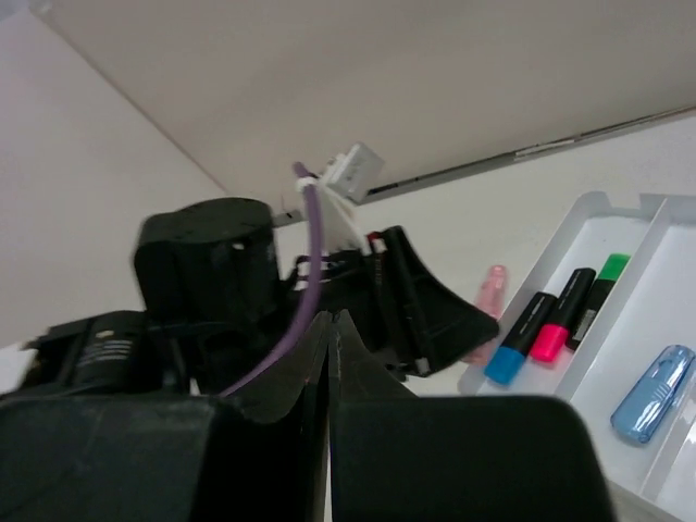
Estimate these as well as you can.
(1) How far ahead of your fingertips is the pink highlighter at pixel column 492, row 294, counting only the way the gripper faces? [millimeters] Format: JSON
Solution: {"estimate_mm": 202}
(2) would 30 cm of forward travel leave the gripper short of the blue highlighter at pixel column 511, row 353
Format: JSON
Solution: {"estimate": false}
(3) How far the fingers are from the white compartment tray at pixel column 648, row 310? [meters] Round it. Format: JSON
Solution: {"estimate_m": 0.35}
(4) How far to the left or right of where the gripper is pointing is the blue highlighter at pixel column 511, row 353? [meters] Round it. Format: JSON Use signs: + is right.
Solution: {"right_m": 0.16}
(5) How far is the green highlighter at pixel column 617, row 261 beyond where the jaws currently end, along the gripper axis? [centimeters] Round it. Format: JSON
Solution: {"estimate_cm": 18}
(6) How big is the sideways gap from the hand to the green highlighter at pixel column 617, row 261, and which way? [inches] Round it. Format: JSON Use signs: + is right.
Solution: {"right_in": 10}
